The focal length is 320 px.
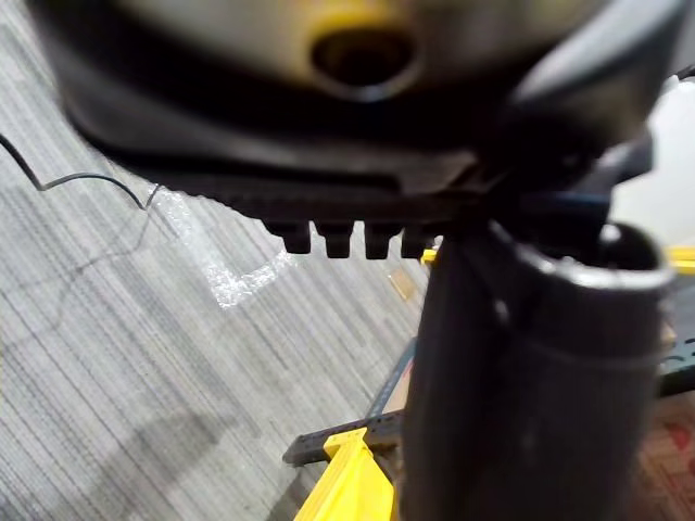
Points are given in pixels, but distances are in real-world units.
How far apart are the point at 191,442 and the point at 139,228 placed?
0.43 m

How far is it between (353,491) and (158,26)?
0.58 metres

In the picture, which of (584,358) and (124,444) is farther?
(124,444)

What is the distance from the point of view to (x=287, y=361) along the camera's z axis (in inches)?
30.69

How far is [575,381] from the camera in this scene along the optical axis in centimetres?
4.4

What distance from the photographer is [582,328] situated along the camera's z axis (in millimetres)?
43

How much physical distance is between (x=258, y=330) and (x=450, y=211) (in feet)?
2.47

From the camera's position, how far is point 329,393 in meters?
0.83

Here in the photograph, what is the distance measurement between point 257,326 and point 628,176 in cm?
77.4

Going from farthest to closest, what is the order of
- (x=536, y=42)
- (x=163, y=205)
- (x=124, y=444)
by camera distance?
(x=163, y=205), (x=124, y=444), (x=536, y=42)

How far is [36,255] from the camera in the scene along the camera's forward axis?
53.8cm

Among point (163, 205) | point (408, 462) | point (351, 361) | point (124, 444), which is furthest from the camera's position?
point (351, 361)

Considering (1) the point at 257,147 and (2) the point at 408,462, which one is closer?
(1) the point at 257,147

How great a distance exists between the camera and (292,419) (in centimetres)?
73.4

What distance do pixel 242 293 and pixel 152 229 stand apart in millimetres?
224

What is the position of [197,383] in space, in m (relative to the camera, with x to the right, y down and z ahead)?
(-0.317, 0.206, 0.631)

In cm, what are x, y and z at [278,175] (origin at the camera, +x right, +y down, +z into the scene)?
(-1.3, -1.6, 5.2)

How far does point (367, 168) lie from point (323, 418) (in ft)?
2.71

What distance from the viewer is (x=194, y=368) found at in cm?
63.7

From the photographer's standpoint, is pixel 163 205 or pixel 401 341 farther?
pixel 401 341

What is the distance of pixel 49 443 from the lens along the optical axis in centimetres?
46.4

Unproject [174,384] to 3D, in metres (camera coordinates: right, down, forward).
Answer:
(-0.346, 0.199, 0.604)

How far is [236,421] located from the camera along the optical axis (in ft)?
2.14
